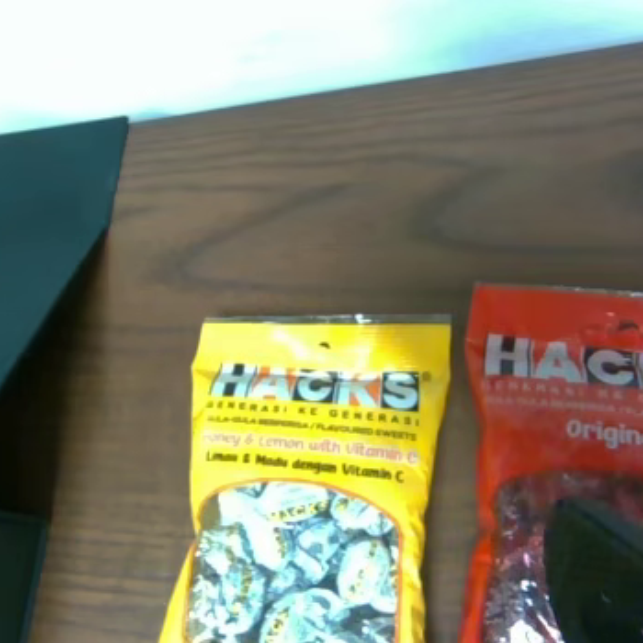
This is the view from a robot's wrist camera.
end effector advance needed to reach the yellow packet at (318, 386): 5.9 in
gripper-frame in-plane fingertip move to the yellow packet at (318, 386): Right: 1.2 in, down: 2.3 in
